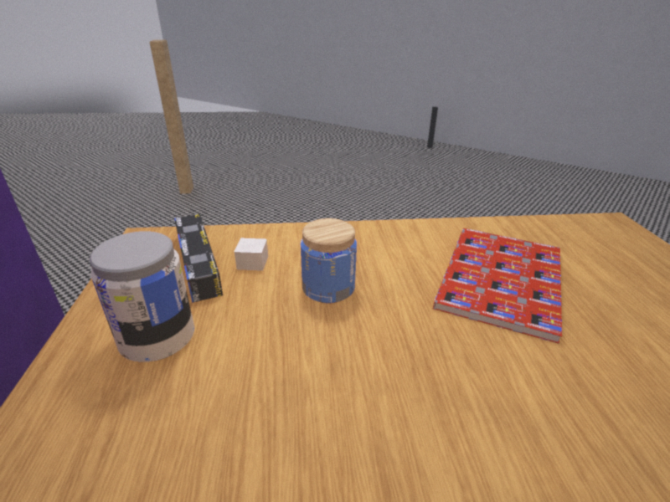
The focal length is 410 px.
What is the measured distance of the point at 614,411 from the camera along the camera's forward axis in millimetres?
427

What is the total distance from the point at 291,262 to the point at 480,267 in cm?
29.1

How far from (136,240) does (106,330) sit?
146mm

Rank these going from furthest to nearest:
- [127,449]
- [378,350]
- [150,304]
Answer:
[378,350], [150,304], [127,449]

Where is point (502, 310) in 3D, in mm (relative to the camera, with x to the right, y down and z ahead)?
(221, 79, 543)

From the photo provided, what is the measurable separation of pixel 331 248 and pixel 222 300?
17.6cm

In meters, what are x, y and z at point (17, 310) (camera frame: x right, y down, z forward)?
(-0.547, 0.103, 0.711)

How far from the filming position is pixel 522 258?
653 millimetres

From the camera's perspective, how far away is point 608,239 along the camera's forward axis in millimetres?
730

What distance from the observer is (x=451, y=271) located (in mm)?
619

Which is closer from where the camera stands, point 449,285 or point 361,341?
point 361,341

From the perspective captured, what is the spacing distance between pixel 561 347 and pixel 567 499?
195mm

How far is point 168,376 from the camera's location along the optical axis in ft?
1.510

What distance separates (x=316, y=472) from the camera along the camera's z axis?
369mm

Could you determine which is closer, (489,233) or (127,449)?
(127,449)

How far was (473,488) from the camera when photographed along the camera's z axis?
359mm

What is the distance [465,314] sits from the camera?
548 millimetres
